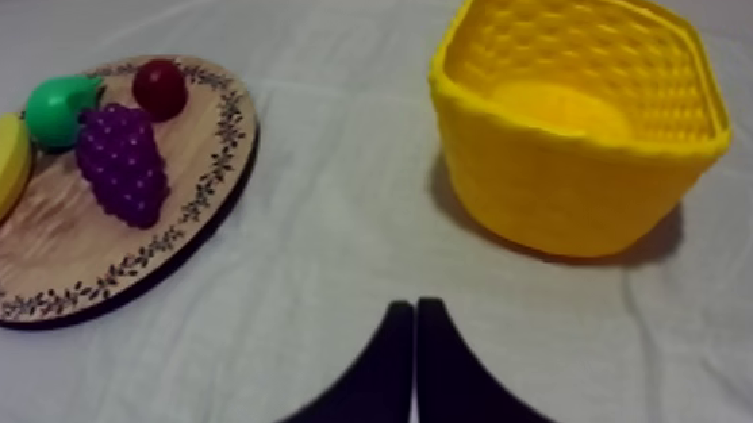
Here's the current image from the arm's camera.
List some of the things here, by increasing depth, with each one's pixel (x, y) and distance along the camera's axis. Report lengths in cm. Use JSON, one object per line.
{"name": "purple toy grapes", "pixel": [116, 152], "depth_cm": 31.7}
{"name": "green toy fruit", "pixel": [54, 107], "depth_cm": 35.8}
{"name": "red toy fruit", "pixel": [158, 85], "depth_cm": 39.0}

